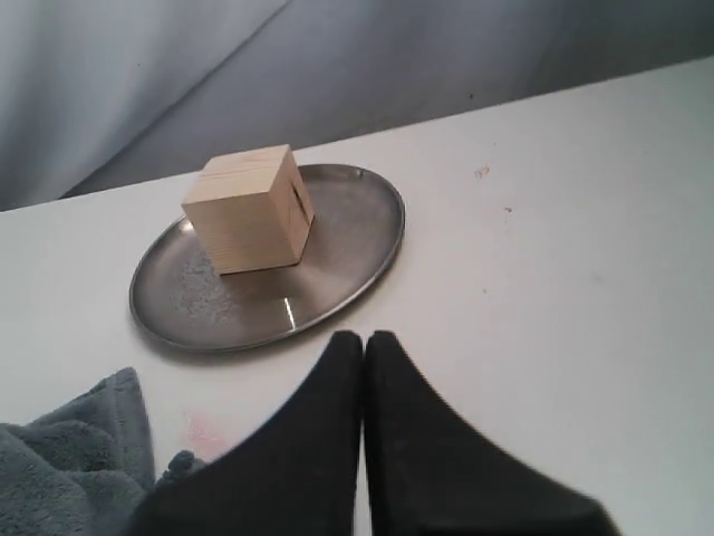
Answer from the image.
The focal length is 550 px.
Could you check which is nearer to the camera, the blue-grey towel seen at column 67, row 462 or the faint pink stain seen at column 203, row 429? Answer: the blue-grey towel
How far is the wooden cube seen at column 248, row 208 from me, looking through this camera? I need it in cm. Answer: approximately 45.2 cm
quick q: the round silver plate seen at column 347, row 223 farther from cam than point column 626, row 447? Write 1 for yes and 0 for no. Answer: 1
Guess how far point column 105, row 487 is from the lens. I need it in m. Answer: approximately 0.296 m
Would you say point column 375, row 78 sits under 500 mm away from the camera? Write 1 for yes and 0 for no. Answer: 0
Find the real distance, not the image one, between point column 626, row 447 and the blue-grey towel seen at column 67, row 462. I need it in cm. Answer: approximately 30.8 cm
